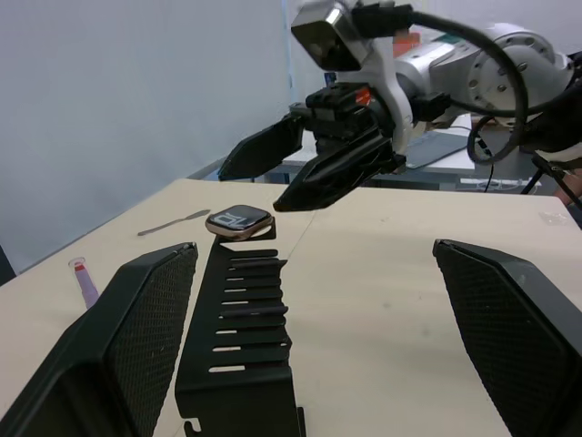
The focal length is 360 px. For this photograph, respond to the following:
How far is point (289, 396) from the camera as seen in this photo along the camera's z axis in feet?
0.514

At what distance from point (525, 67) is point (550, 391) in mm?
257

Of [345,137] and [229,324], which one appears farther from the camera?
[345,137]

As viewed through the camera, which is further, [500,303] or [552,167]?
[552,167]

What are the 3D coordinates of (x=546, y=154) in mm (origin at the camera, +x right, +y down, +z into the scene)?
(214, -53, 289)

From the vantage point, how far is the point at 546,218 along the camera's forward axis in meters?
0.567

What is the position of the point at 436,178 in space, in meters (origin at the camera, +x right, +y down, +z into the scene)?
(0.377, -0.102, 0.895)

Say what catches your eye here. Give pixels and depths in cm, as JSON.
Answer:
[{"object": "pale purple tube", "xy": [85, 278], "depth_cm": 43.2}]

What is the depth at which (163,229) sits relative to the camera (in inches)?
26.20

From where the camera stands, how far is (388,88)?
23.7 centimetres

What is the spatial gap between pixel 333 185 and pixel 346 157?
0.019m

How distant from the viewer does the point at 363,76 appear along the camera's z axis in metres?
0.243

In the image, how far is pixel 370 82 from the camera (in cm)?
24.2

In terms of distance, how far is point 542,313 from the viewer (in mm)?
63

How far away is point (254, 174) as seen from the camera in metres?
0.263

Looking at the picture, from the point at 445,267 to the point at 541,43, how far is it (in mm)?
235

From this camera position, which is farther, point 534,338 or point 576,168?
point 576,168

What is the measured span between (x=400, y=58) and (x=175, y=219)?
21.32 inches
